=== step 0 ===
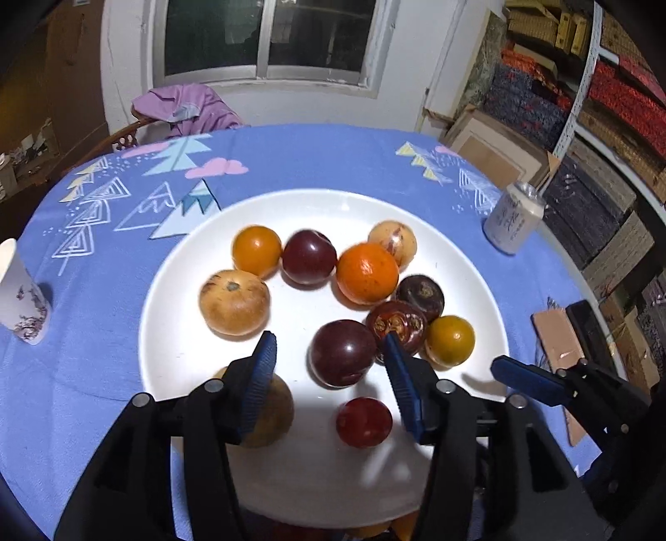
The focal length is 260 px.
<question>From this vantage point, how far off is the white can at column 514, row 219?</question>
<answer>25.3 cm</answer>
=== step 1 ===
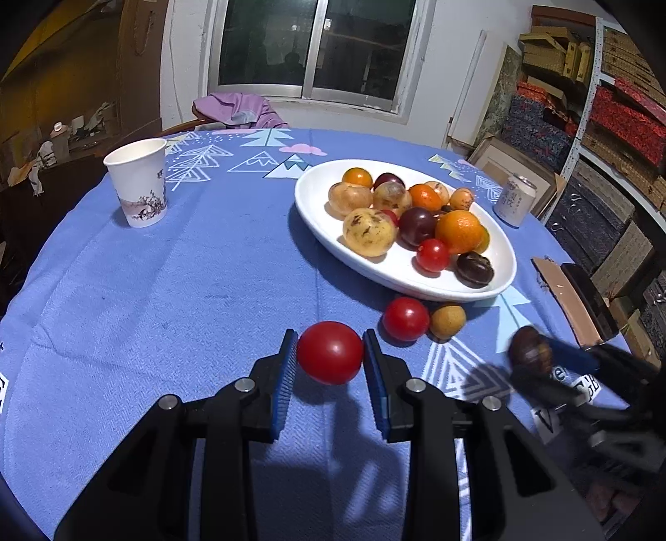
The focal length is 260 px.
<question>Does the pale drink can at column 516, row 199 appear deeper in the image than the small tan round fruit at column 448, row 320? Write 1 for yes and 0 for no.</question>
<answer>1</answer>
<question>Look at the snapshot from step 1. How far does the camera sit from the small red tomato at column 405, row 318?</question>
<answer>16.5 cm</answer>
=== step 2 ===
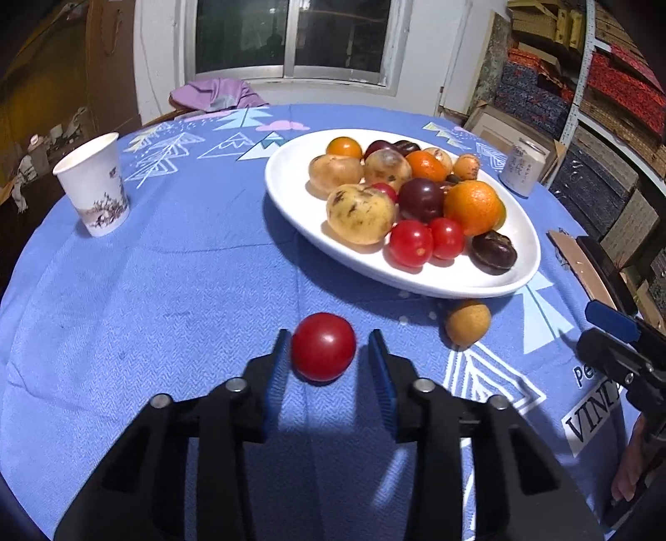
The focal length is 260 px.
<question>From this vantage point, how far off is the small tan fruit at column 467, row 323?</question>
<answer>12.8 cm</answer>
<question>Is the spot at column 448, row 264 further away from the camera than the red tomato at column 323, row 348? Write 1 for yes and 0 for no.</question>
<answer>1</answer>
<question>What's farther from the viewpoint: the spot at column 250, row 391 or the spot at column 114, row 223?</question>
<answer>the spot at column 114, row 223</answer>
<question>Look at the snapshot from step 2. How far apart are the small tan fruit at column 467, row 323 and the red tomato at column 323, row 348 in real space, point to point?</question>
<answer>8.3 cm</answer>
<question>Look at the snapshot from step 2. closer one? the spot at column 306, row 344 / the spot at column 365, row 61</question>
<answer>the spot at column 306, row 344</answer>
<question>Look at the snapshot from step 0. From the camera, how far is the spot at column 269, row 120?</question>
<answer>106.5 cm</answer>
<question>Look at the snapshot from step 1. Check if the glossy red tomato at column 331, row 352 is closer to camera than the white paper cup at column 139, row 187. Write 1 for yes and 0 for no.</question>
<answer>1</answer>
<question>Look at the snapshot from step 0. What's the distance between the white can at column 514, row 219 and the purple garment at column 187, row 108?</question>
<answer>98.7 cm</answer>
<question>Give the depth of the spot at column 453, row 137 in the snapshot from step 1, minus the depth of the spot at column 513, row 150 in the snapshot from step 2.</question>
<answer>100.4 cm</answer>
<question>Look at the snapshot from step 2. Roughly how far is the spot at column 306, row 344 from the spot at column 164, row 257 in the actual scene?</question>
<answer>13.3 cm</answer>
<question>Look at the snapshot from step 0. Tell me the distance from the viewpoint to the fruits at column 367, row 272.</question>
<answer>17.0 cm</answer>
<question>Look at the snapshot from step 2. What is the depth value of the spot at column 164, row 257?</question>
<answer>16.4 cm</answer>
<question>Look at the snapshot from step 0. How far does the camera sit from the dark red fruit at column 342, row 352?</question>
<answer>12.9 cm</answer>
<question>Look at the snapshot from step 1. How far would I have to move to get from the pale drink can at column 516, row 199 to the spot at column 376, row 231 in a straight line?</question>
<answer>34.4 cm</answer>
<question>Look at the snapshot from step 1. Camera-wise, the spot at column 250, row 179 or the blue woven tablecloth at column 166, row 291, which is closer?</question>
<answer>the blue woven tablecloth at column 166, row 291</answer>
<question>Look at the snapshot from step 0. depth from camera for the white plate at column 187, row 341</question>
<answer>14.7 cm</answer>
